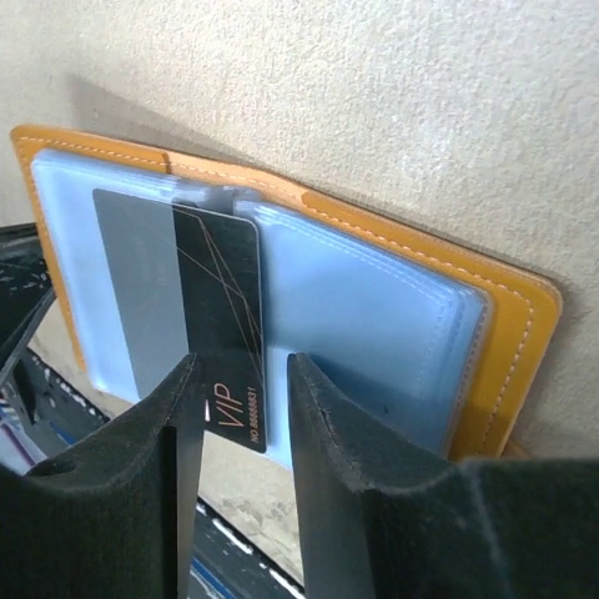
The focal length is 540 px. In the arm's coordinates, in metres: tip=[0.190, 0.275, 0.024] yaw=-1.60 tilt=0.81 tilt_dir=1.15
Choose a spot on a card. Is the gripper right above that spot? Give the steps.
Card: at (224, 292)
Where the gripper would land: (257, 356)
Offset right in the image ≈ -0.010 m
Offset up in the image ≈ 0.018 m
Image right, in the arm's axes = (cos(yaw), sin(yaw)) = (cos(-1.60), sin(-1.60)) = (-0.029, -1.000)
Image up, in the arm's axes = (-sin(yaw), cos(yaw)) = (1.000, -0.029)
Move = offset right * image right + offset up * image up = -0.010 * (-0.029, -1.000) + 0.018 * (1.000, -0.029) = (0.018, 0.009) m
New position = tip + move = (0.190, 0.275) + (0.018, 0.009) = (0.208, 0.284) m
Length of the move = sqrt(0.018^2 + 0.009^2) = 0.02012 m
Lined up (within 0.02 m)? 0.02012 >= 0.02, so no
